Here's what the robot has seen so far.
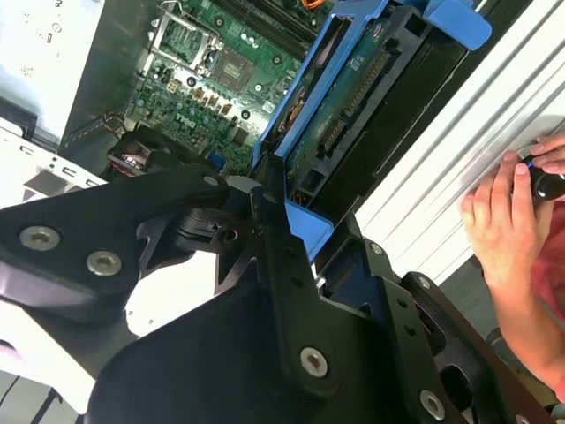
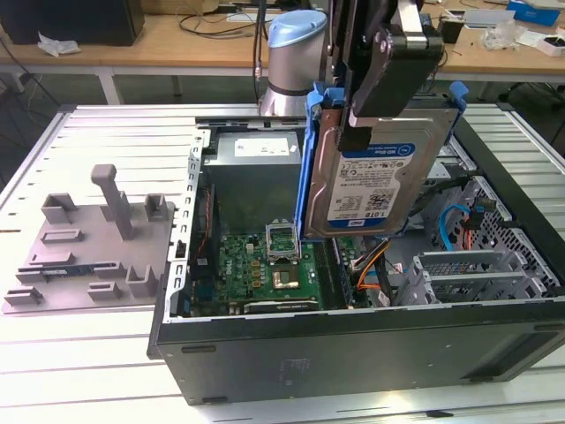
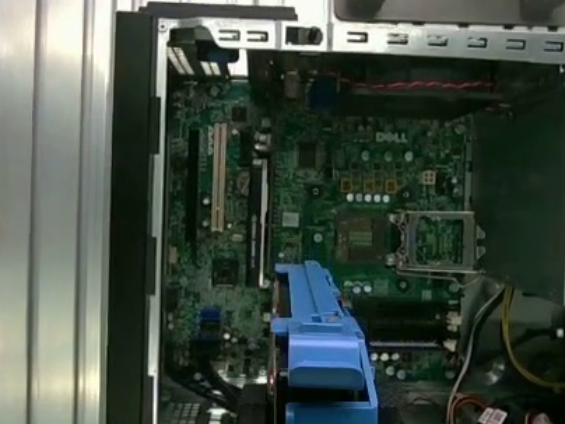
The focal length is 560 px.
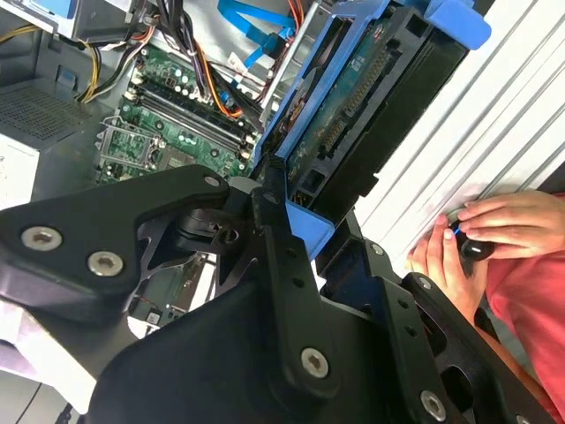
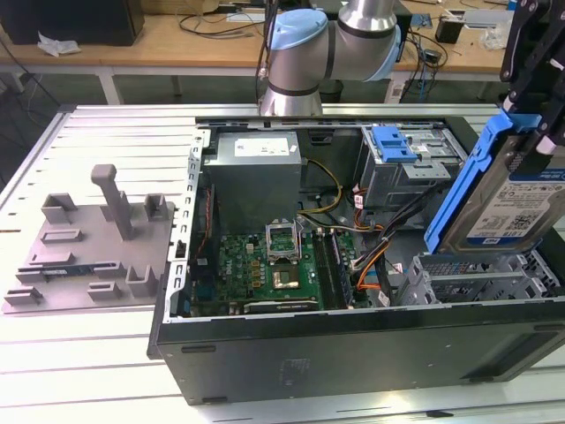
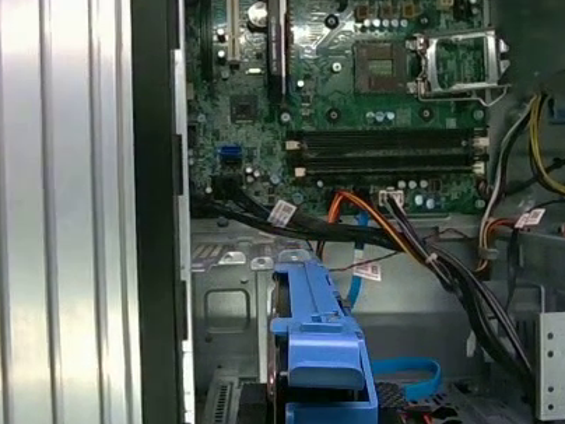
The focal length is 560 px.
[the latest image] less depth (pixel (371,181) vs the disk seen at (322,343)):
disk seen at (322,343)
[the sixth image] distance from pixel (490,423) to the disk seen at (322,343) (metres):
0.317
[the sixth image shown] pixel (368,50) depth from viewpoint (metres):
0.441
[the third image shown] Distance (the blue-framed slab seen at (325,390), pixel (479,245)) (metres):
0.339
